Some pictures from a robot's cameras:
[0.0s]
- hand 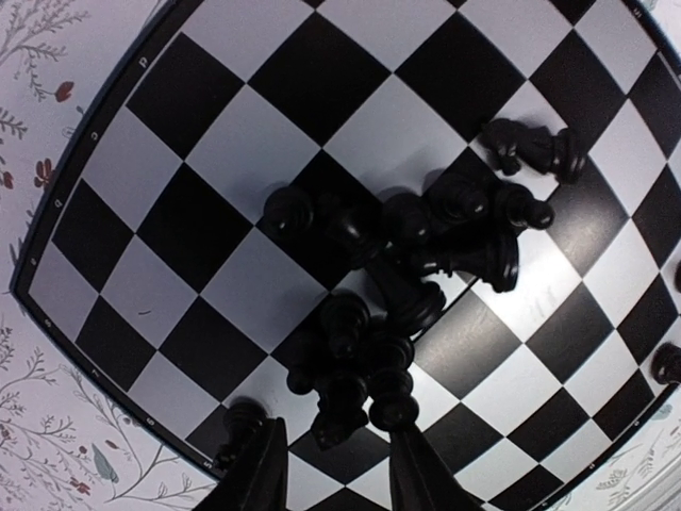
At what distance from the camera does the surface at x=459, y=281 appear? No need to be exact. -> 4 inches.
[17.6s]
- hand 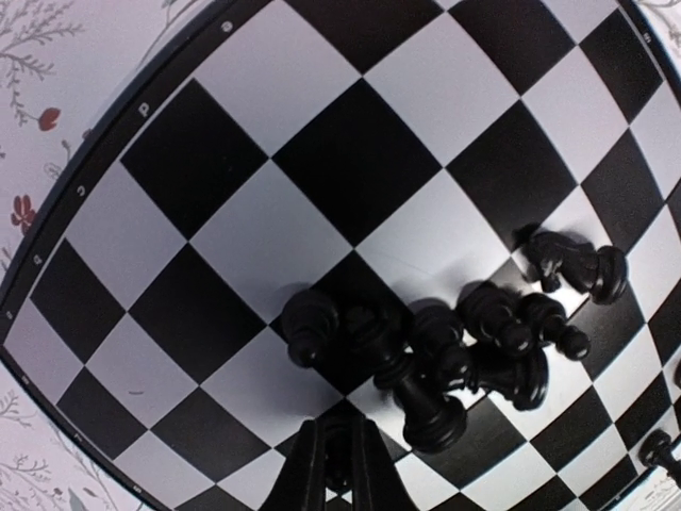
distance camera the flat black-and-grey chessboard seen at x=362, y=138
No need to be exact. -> 3 inches.
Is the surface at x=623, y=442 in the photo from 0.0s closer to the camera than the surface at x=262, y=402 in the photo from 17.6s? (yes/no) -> No.
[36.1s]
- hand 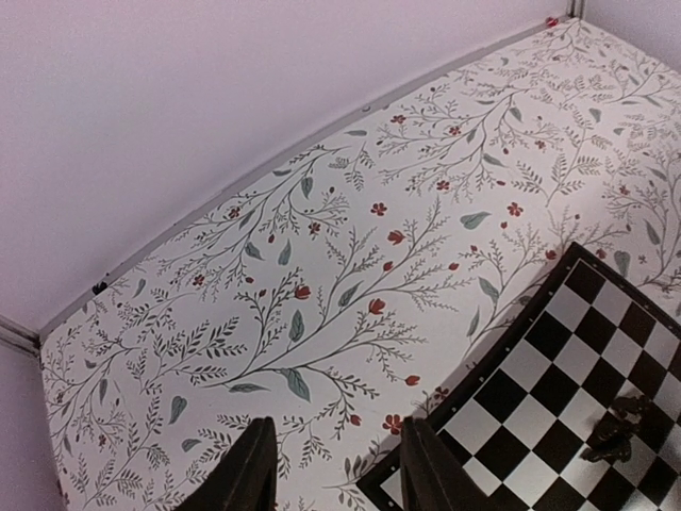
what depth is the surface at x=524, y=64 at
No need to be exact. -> 18 inches.
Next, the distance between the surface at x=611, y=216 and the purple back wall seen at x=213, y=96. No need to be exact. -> 18 inches.
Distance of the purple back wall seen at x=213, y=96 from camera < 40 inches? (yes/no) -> Yes.
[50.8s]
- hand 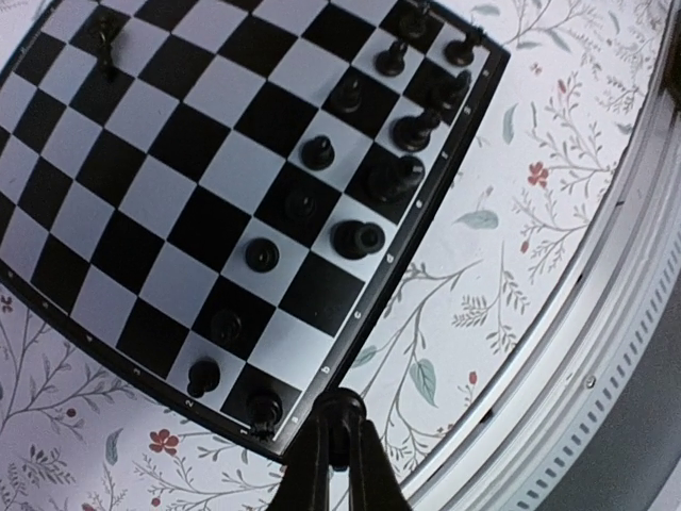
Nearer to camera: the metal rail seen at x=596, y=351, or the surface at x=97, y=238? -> The surface at x=97, y=238.
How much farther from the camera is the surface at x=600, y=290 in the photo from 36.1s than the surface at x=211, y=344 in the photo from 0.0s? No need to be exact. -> 5 inches.
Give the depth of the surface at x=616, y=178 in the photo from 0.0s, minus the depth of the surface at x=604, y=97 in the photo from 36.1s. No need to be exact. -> -11 inches.
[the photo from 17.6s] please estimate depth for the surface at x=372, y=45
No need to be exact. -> 3 inches.
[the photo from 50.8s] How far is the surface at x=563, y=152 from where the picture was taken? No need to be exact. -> 8 inches.
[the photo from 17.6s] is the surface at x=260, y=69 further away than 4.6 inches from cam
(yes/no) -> No.
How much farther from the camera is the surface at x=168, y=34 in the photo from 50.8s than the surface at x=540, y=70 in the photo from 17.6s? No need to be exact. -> 3 inches.
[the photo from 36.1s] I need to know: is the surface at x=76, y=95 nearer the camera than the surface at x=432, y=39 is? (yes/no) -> Yes.
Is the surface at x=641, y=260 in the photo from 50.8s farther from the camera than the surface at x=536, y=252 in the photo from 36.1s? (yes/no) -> No.
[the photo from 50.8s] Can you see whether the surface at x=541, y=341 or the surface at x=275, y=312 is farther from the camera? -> The surface at x=541, y=341.
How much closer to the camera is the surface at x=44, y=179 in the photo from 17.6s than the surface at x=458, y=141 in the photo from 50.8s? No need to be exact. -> 3 inches.
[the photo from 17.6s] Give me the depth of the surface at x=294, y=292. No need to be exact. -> 4 inches.
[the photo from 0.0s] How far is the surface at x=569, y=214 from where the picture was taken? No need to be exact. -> 4 inches.
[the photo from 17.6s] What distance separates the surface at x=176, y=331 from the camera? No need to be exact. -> 4 inches.
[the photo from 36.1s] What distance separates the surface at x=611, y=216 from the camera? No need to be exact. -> 12 inches.
